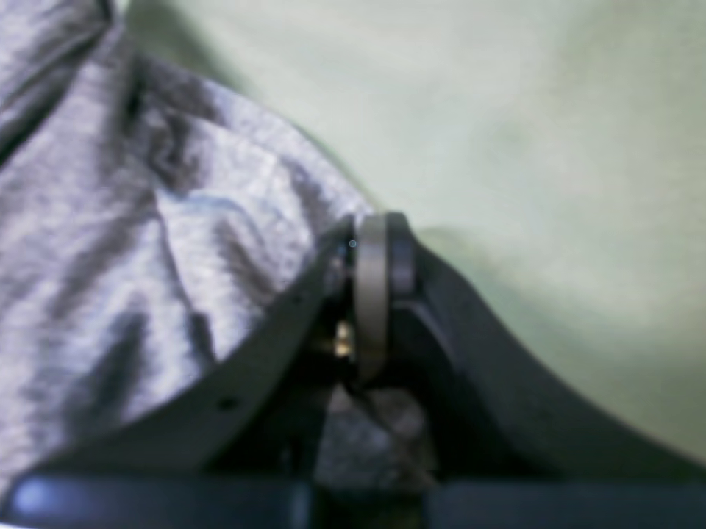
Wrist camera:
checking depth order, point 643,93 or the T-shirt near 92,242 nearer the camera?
Point 643,93.
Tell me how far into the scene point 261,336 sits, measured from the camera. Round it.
About 7 centimeters.
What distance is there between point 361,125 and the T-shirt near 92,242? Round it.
About 10 centimeters.
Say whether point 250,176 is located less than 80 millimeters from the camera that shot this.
No.
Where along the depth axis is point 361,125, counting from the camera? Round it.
About 13 centimeters.
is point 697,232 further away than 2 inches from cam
Yes.
